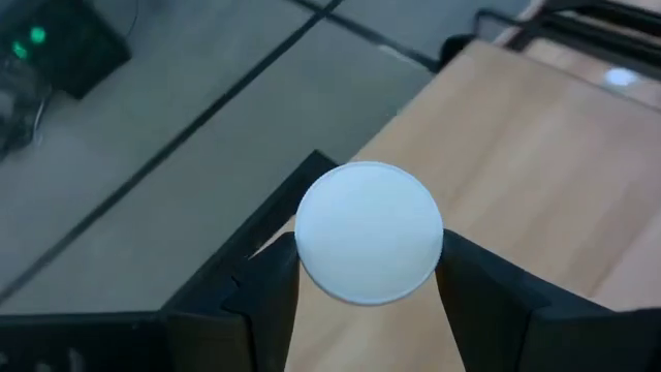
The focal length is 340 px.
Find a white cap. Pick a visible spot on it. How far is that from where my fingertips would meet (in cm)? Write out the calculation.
Where the fingertips would meet: pixel (364, 247), depth: about 11.0 cm
White cap: pixel (368, 231), depth: about 9.9 cm
Forward = object depth - fingertip depth = 9.9 - 11.0 = -1.1 cm
Right of the fingertips: about 0.0 cm
Down from the fingertips: about -0.6 cm
Total distance = sqrt(forward^2 + right^2 + down^2) = sqrt((-1.1)^2 + 0.0^2 + (-0.6)^2) = 1.3 cm
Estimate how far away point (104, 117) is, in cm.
201.2
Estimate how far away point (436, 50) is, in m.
1.668
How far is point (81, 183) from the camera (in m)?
1.803
